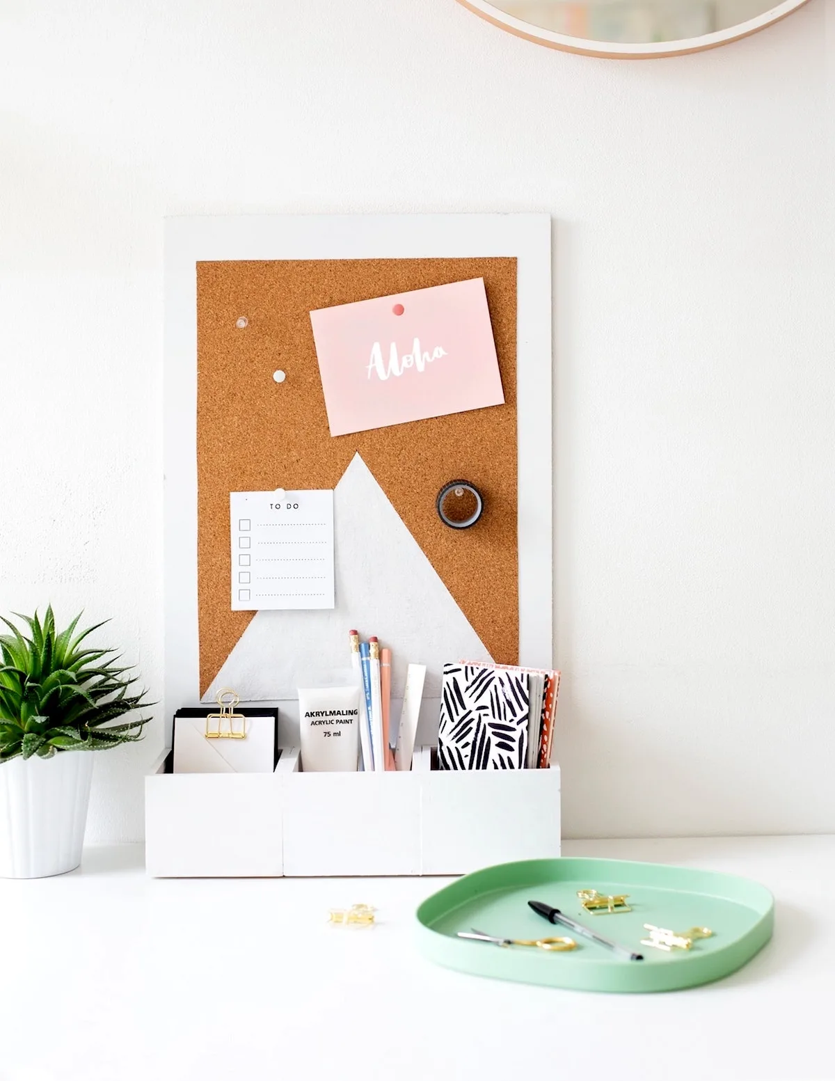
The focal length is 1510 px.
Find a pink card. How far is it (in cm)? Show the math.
Location: (408, 356)
Endpoints: (323, 375), (492, 338)
Size in pixels = sqrt((492 - 323)**2 + (375 - 338)**2) = 173 px
True size ~ 14.7 cm
Distance from the camera = focal length * true size / size in pixels = 1510 * 14.7 / 173 = 128.3 cm
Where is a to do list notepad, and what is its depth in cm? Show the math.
Location: (282, 550)
Endpoints: (281, 608), (283, 492)
Size in pixels = sqrt((283 - 281)**2 + (608 - 492)**2) = 116 px
True size ~ 9.8 cm
Distance from the camera = focal length * true size / size in pixels = 1510 * 9.8 / 116 = 127.6 cm
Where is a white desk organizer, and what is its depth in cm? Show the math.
Location: (346, 822)
Endpoints: (148, 828), (557, 815)
Size in pixels = sqrt((557 - 148)**2 + (828 - 815)**2) = 409 px
True size ~ 32.4 cm
Distance from the camera = focal length * true size / size in pixels = 1510 * 32.4 / 409 = 119.6 cm
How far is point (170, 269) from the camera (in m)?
1.280
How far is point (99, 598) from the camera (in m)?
1.292
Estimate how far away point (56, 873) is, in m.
1.211
